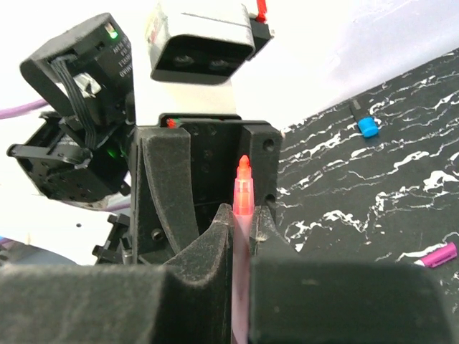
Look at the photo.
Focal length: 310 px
**Question:** Dragging the magenta cap near x=437, y=255 to the right in the image: away from the centre or toward the centre?
A) toward the centre
B) away from the centre
**Answer:** B

**Question:** Scanning the gripper right-to-left across the camera view, does it line up with the magenta cap near x=437, y=255 after or before crossing where it is now?
A) before
B) after
**Answer:** A

**Question:** Which of the pink pen near x=244, y=188 or the magenta cap near x=437, y=255 could a straight wire from the camera reach only using the longer length?
A) the pink pen
B) the magenta cap
**Answer:** B

**Question:** If the screen darkens row by row starting at the bottom, which of the pink pen near x=244, y=188 or the magenta cap near x=437, y=255 goes dark first?
A) the pink pen
B) the magenta cap
**Answer:** B

**Question:** When rendering a z-buffer whose values increase with distance from the camera, which has the smaller value, the magenta cap near x=437, y=255 or the pink pen near x=244, y=188?
A) the pink pen
B) the magenta cap
**Answer:** A

